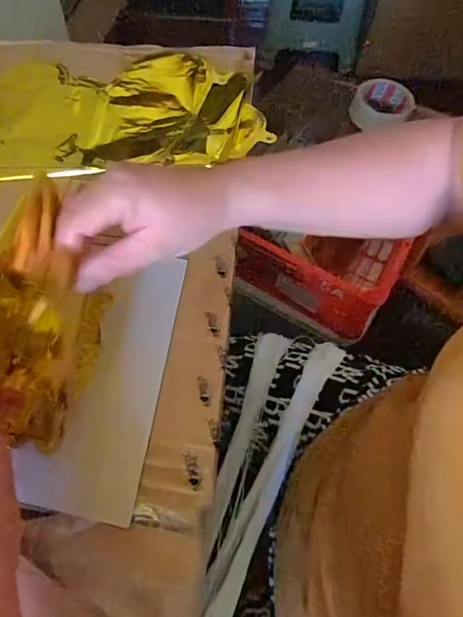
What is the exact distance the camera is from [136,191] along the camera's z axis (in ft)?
0.817

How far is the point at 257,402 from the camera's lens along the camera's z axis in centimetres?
55.7

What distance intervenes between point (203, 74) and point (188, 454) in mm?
415

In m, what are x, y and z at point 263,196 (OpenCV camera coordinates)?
(0.020, -0.078, 0.289)

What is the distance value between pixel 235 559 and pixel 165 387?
255mm

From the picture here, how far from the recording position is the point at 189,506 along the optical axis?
0.989 feet

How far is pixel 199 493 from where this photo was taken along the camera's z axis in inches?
12.01

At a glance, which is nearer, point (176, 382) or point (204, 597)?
point (176, 382)

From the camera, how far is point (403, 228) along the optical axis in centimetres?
35.0

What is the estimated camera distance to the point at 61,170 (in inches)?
15.66

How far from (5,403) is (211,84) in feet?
1.357

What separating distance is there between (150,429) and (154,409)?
0.013m

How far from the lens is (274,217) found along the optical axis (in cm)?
30.4

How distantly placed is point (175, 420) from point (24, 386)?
0.358 feet

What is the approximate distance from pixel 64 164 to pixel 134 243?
0.669 feet

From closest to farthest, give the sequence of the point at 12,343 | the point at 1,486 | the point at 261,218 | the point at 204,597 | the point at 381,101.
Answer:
the point at 1,486, the point at 12,343, the point at 261,218, the point at 204,597, the point at 381,101

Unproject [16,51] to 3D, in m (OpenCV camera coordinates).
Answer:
(-0.291, -0.347, 0.503)

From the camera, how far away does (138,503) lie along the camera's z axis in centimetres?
29.8

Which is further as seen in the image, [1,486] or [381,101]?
[381,101]

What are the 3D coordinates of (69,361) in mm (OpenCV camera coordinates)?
(-101, 30, 271)

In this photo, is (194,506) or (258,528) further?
(258,528)

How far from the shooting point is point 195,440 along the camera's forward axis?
31.6 centimetres

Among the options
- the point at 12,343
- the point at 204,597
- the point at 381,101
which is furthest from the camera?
the point at 381,101
